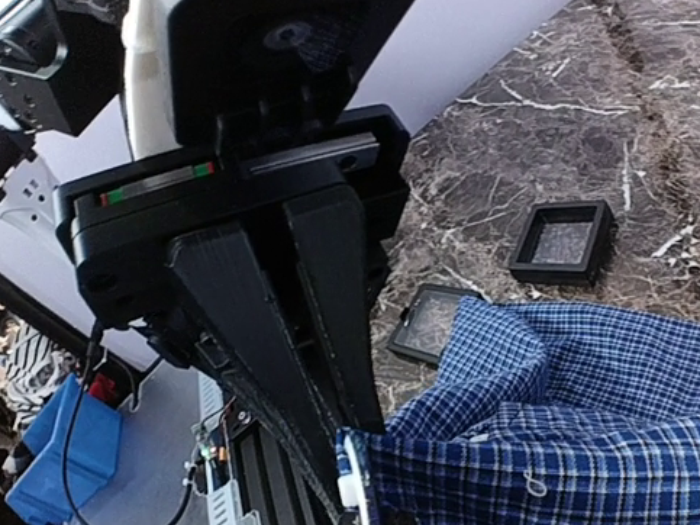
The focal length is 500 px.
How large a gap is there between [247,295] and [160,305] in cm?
3.9

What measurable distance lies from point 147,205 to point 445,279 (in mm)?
359

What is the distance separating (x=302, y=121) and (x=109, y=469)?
730 mm

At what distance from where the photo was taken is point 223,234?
111mm

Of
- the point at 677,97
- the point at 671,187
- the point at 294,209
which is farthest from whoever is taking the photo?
the point at 677,97

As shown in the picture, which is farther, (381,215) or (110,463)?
(110,463)

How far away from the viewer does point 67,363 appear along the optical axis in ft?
2.503

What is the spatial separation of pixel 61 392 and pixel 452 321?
647 mm

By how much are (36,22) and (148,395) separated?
65.2cm

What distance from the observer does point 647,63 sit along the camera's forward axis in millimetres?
433

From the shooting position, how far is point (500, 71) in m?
0.626

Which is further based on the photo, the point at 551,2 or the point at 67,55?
the point at 551,2

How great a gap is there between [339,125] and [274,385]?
0.074 meters

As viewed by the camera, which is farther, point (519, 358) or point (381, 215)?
point (519, 358)

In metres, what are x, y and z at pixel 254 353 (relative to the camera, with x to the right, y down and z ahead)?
(-0.021, 0.020, 0.107)

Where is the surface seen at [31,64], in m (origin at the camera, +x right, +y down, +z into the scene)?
(-0.136, -0.084, 0.170)

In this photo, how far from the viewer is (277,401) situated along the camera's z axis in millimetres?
107

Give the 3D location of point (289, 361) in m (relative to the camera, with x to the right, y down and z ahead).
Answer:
(-0.014, 0.022, 0.108)

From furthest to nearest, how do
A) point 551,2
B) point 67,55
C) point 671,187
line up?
point 551,2 → point 671,187 → point 67,55

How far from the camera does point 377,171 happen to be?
149 mm

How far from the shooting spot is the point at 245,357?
0.107 meters

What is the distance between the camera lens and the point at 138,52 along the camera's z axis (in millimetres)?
87

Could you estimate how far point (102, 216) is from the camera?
108 millimetres
